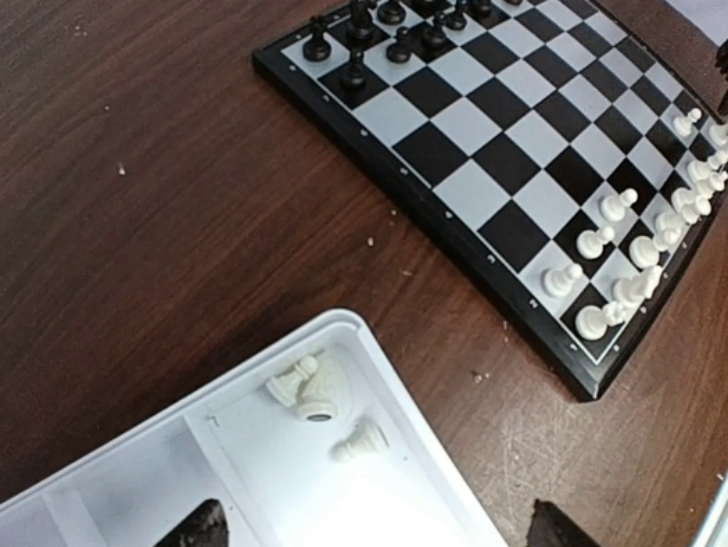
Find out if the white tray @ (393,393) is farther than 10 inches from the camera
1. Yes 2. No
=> 2
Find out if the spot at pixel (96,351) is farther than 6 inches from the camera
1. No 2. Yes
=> 2
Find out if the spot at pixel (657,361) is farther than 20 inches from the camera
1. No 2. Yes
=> 1
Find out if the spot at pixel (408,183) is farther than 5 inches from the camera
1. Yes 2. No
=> 1
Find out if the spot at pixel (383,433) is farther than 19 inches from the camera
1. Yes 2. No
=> 2
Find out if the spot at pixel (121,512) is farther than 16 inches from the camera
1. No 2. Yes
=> 1
